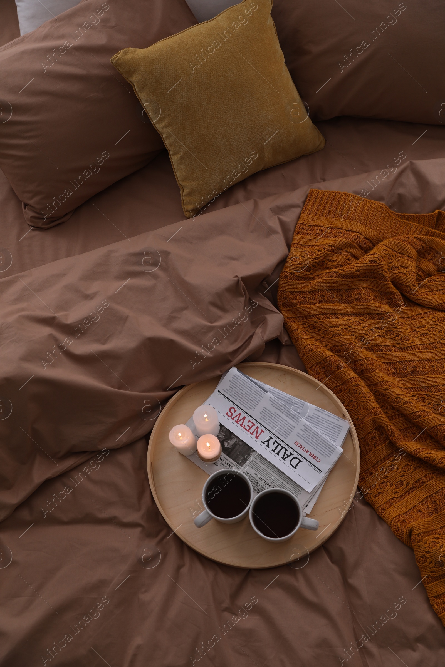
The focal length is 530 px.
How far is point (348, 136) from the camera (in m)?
1.294
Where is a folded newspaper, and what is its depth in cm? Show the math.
Position in the image: (273, 437)
Opposite edges: (208, 398), (329, 470)
Apparent span = sqrt((329 - 208)^2 + (470 - 398)^2) = 141 px
Actual span: about 25.0 cm
Depth = focal length * actual span / apparent span = 530 * 25.0 / 141 = 94.0 cm
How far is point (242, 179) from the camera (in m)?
1.203
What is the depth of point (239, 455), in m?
0.934
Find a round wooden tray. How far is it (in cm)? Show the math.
Position in the image: (191, 478)
Opposite edges: (151, 486), (359, 468)
Apparent span = sqrt((359 - 151)^2 + (486 - 468)^2) = 209 px
Actual span: about 35.5 cm
Depth = focal length * actual span / apparent span = 530 * 35.5 / 209 = 90.0 cm
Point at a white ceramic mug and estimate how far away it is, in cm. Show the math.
Position in the image: (299, 523)
Opposite edges: (250, 506), (318, 527)
Apparent span = sqrt((318 - 250)^2 + (527 - 506)^2) = 71 px
Actual span: about 11.0 cm
Depth = focal length * actual span / apparent span = 530 * 11.0 / 71 = 82.1 cm
